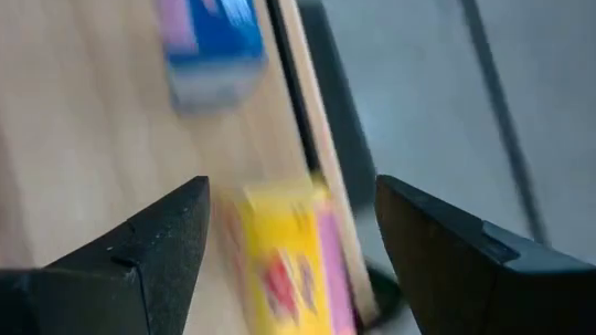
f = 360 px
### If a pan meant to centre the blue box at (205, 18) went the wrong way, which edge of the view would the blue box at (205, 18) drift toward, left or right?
left

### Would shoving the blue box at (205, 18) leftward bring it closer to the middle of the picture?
no

